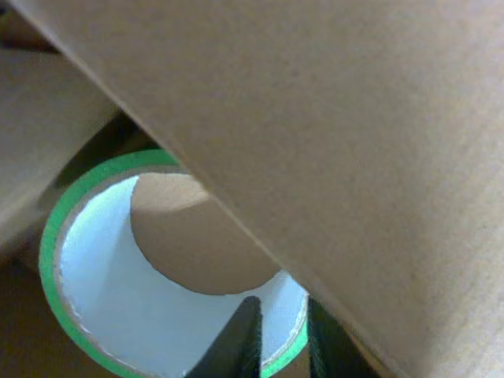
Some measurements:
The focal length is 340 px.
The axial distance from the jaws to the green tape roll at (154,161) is 0.018 m.
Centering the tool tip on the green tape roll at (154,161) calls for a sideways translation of 0.037 m left.
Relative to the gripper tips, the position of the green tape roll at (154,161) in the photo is higher.
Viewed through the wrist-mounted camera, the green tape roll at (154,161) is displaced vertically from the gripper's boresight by 0.038 m up.
